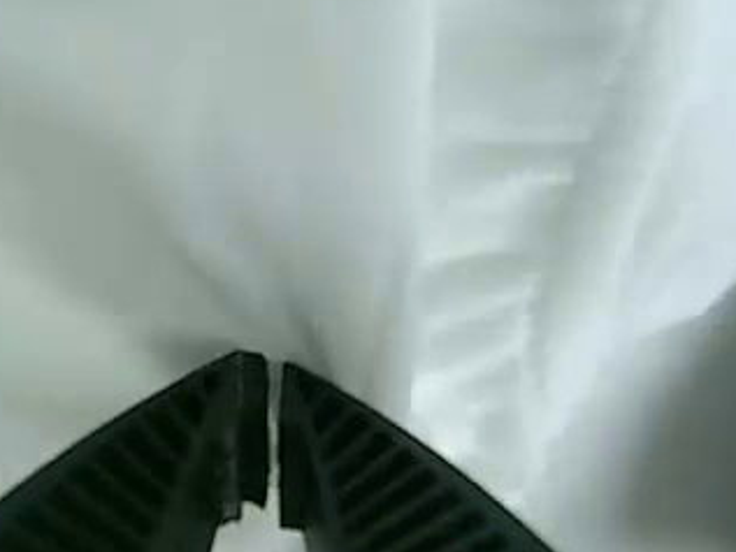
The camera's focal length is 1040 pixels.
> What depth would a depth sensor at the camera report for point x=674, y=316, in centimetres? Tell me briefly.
The camera sees point x=674, y=316 at a depth of 14.3 cm.
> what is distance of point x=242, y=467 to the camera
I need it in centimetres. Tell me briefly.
The picture puts point x=242, y=467 at a depth of 12.5 cm.
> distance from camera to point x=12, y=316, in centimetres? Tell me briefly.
The camera is separated from point x=12, y=316 by 14.2 cm.
